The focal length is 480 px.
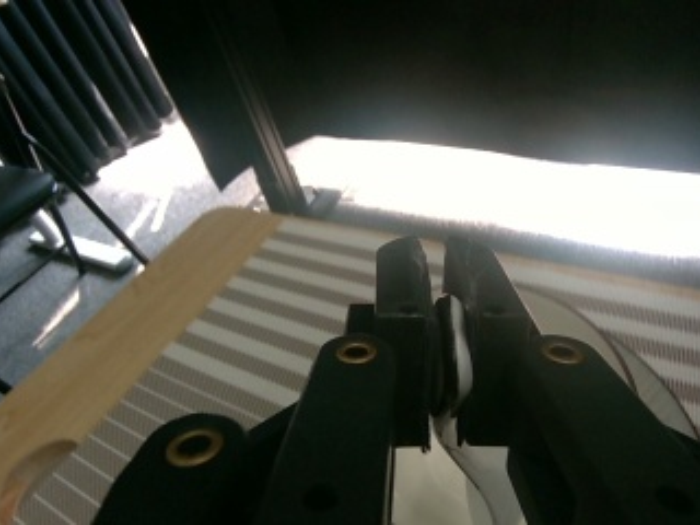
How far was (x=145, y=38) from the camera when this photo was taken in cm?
111.8

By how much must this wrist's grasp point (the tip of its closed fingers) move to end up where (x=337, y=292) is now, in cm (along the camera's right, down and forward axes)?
(-2.7, 1.3, 22.7)

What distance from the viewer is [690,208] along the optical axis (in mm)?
1020

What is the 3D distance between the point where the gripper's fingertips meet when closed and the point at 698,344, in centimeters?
21.8

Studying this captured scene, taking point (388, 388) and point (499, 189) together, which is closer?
point (388, 388)

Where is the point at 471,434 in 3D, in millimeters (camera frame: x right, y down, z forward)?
(21, 30, 81)

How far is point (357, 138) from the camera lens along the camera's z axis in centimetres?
141.8

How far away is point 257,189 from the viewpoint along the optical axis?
1.617 metres

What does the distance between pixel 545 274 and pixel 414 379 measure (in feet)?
0.837

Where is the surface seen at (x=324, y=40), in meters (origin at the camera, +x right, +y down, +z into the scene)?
(-0.063, -0.570, 1.227)

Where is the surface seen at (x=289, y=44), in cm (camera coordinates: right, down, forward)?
(-16.0, -58.7, 129.6)

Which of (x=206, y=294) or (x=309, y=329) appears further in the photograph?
(x=206, y=294)

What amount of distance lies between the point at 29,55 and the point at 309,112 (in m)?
1.090

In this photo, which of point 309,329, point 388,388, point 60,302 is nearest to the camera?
point 388,388

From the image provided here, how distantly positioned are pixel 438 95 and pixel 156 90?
1.496 metres

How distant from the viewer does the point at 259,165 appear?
136.2cm

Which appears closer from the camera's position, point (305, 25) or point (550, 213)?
point (550, 213)

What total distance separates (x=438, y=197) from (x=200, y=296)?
0.955 meters

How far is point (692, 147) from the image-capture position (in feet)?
3.127

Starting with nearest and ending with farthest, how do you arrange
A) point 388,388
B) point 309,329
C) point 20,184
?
point 388,388 → point 309,329 → point 20,184

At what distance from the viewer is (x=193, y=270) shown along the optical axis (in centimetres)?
39.9

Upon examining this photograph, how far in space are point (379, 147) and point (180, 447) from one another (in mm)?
1460

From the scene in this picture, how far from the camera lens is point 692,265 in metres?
0.912

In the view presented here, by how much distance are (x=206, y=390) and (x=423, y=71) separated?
3.428 ft

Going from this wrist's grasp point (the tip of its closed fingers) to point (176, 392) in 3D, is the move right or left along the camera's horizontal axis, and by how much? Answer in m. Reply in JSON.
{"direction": "left", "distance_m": 0.128}

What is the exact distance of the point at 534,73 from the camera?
1.017m

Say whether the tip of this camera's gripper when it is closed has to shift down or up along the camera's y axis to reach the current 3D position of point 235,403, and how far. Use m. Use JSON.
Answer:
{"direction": "down", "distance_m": 0.077}
